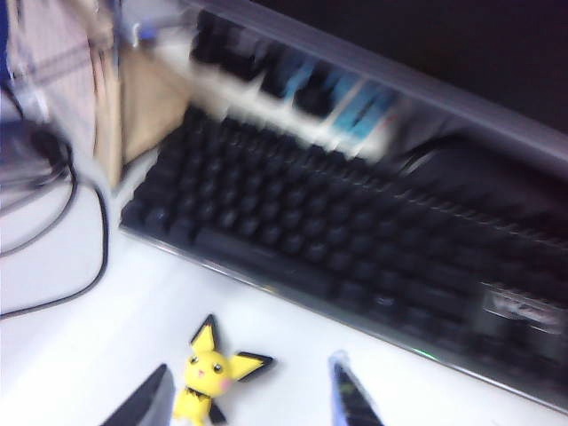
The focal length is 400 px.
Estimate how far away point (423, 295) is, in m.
0.292
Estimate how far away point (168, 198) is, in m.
0.346
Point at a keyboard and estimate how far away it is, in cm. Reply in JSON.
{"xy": [342, 235], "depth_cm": 31.5}
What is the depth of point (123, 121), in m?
0.341
